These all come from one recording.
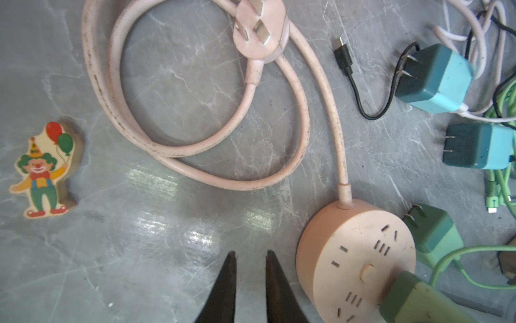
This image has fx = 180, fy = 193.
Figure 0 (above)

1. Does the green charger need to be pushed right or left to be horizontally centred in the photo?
left
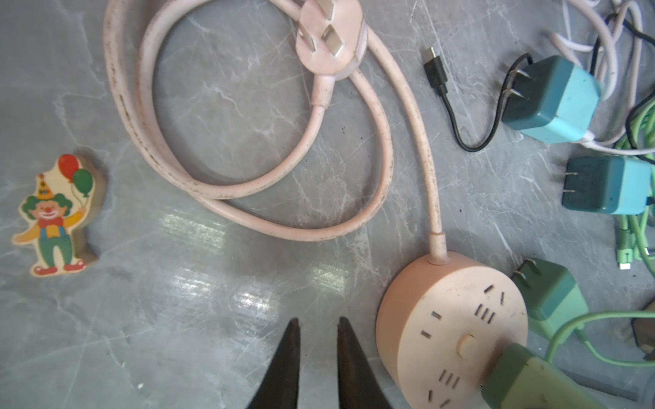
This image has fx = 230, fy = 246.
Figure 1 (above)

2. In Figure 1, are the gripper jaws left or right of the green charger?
left
